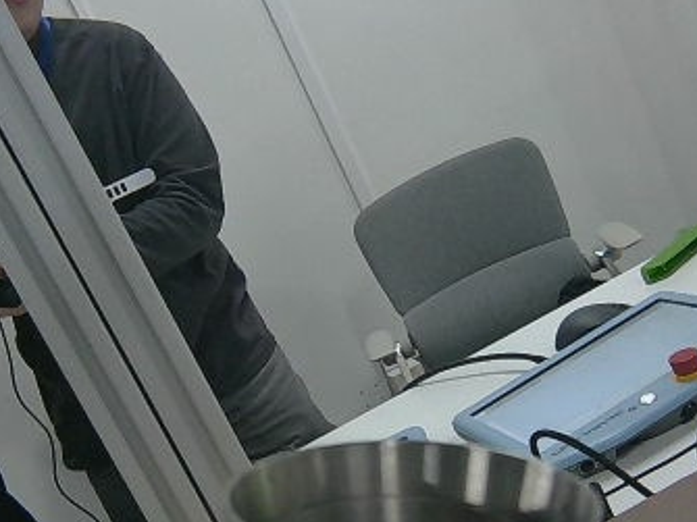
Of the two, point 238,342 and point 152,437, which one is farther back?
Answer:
Point 238,342 lies farther out.
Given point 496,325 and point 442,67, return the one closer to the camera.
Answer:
Point 496,325.
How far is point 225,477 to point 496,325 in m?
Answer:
Around 1.62 meters.
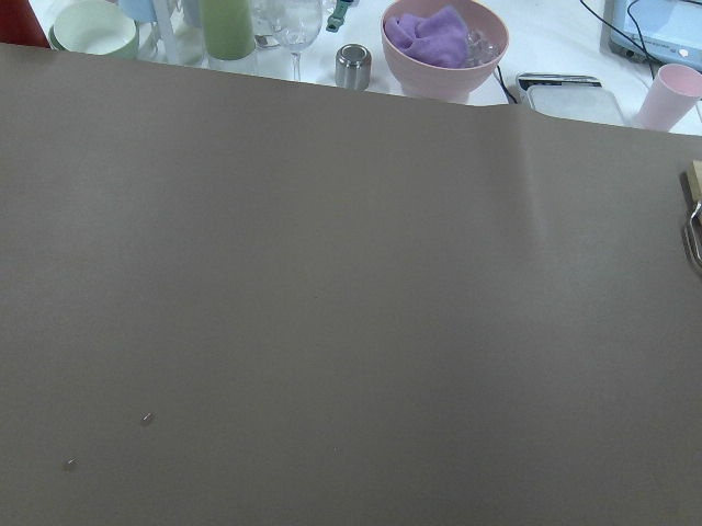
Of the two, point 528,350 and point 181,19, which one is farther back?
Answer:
Point 181,19 lies farther out.
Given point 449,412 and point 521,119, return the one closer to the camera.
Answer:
Point 449,412.
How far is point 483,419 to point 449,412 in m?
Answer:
Around 0.03 meters.
